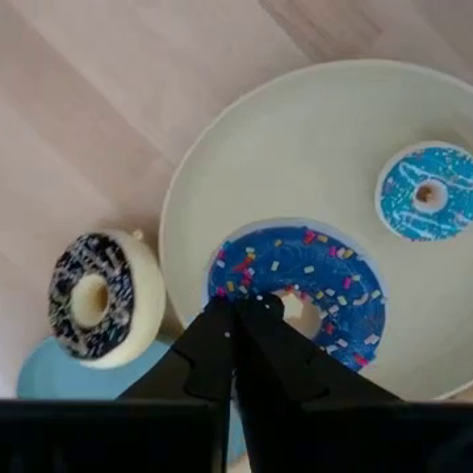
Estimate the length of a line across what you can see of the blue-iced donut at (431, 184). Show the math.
True size ~ 4.7 cm
Opposite edges: (430, 142), (430, 239)
Size in the image = 239 - 142 = 97 px
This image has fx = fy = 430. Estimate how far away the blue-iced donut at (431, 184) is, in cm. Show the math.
Depth = focal length * true size / size in the image = 430 * 4.7 / 97 = 20.8 cm
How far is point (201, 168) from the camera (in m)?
0.235
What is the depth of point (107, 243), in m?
0.248
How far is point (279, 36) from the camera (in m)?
0.214
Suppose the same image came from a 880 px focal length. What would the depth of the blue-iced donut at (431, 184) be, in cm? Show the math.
Depth = focal length * true size / size in the image = 880 * 4.7 / 97 = 42.6 cm
